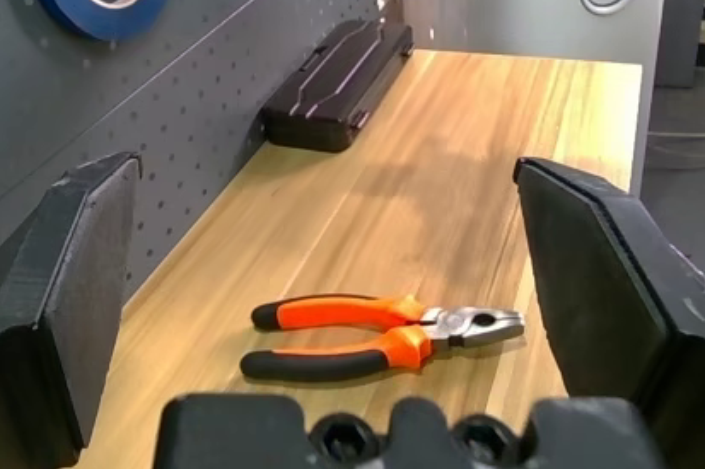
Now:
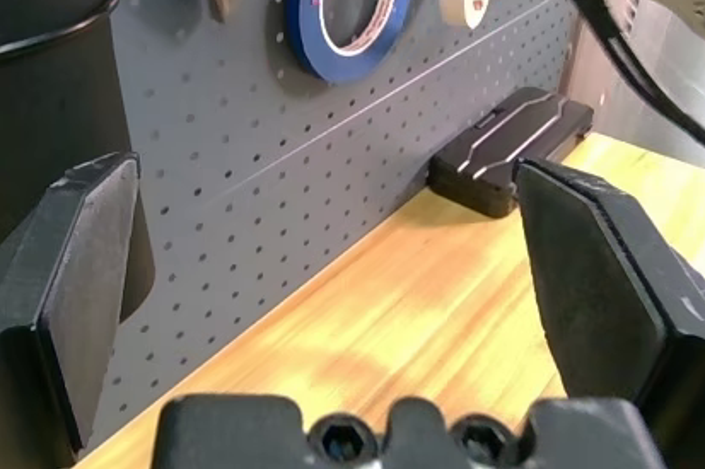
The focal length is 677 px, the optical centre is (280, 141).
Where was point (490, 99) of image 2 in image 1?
[310, 40]
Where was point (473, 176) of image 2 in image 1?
[306, 116]
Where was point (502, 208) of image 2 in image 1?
[342, 140]
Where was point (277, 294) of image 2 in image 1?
[123, 288]
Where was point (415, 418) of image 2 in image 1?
on the gripper
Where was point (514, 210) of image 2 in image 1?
[356, 139]
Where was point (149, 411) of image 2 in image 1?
out of view
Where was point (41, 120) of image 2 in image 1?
out of view
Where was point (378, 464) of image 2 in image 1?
on the gripper
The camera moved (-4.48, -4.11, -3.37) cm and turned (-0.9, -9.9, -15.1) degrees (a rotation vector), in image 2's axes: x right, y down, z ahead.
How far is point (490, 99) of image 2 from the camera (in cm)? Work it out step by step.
Match in image 1: (310, 40)
Lens distortion: small
With the camera's turn undone = (310, 40) rotated by (0.9, 9.9, 15.1) degrees = (456, 54)
Parallax in y = 54 - 99 = -45 px
Pixels from centre = 54 - 141 = -87 px
Depth = (focal length · move down - pixels from centre · move ahead) / parallax = (677 · (-4.11) - (-87) · (-3.37)) / (-45) = (-2782.47 - 293.19) / (-45) = -3075.66 / (-45) = 68.3 cm
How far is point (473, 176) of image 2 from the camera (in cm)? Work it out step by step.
Match in image 1: (306, 116)
Lens distortion: small
With the camera's turn undone = (306, 116) rotated by (0.9, 9.9, 15.1) degrees = (431, 128)
Parallax in y = 128 - 176 = -48 px
Pixels from centre = 128 - 141 = -13 px
Depth = (focal length · move down - pixels from centre · move ahead) / parallax = (677 · (-4.11) - (-13) · (-3.37)) / (-48) = (-2782.47 - 43.81) / (-48) = -2826.28 / (-48) = 58.9 cm
